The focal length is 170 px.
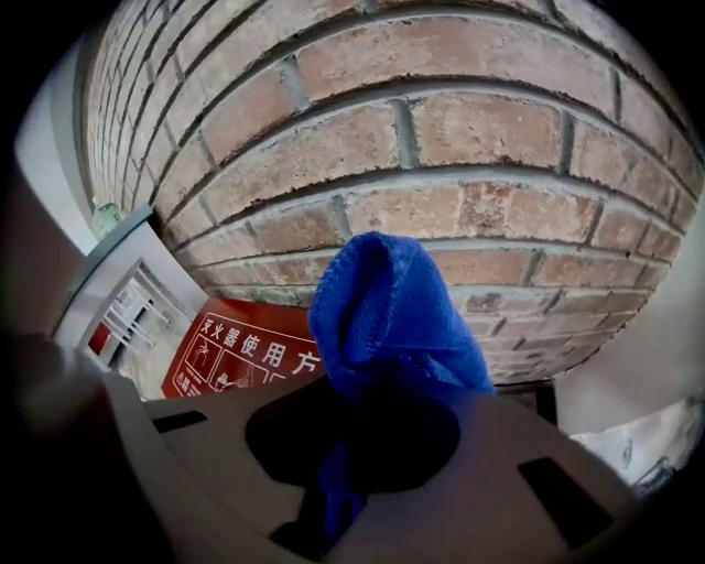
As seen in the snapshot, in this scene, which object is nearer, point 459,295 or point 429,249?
point 429,249

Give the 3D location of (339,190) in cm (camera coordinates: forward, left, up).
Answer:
(12.4, 1.3, 7.6)

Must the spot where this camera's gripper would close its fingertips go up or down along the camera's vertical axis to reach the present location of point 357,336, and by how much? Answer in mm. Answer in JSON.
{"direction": "up", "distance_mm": 30}

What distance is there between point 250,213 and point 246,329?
0.442ft

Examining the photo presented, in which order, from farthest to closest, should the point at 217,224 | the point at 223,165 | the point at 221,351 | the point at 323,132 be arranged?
the point at 217,224, the point at 221,351, the point at 223,165, the point at 323,132

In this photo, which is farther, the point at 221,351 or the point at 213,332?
the point at 213,332

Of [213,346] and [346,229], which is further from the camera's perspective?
[213,346]

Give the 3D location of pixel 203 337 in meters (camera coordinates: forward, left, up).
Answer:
(0.186, 0.222, -0.079)

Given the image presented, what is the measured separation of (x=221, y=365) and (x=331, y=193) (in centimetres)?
21.7

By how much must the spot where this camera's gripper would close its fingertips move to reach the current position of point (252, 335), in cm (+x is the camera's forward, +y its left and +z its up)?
(5.9, 10.8, -0.5)

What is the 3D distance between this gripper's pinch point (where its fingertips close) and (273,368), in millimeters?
79

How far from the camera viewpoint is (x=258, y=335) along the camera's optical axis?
163 mm

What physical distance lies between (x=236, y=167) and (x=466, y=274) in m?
0.253

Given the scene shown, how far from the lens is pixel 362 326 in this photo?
0.233 feet

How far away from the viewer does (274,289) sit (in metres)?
0.261

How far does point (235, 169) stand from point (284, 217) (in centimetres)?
7.3

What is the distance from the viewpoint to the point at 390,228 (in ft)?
0.456

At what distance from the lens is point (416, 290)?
0.070 m

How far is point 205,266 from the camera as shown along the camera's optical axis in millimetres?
278

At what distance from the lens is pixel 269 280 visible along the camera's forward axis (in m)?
0.247

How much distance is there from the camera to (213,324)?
0.197 metres

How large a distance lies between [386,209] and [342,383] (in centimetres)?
12.5

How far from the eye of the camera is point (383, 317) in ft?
0.231

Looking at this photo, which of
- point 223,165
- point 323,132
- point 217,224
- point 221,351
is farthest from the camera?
point 217,224

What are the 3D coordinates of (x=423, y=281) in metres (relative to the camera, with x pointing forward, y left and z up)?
(0.069, -0.030, 0.001)

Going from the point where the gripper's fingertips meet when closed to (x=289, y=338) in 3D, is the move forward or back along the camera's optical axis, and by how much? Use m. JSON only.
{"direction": "forward", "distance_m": 0.045}

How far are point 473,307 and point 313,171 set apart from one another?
0.226 m
